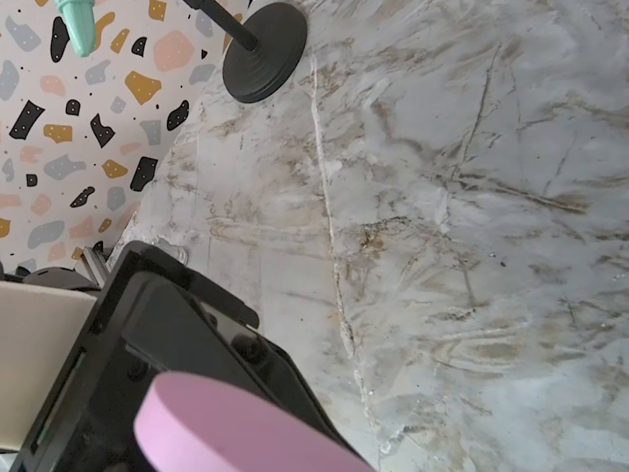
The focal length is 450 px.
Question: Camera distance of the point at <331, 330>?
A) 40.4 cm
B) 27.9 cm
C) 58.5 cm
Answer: A

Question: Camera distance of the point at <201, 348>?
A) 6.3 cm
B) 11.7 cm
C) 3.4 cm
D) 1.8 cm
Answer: B

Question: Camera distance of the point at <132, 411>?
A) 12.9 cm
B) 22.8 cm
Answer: A

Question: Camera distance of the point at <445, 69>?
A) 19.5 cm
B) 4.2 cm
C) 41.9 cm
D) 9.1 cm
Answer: C

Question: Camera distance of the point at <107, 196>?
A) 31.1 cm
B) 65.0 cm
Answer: B

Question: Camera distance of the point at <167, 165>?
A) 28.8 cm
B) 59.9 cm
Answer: B

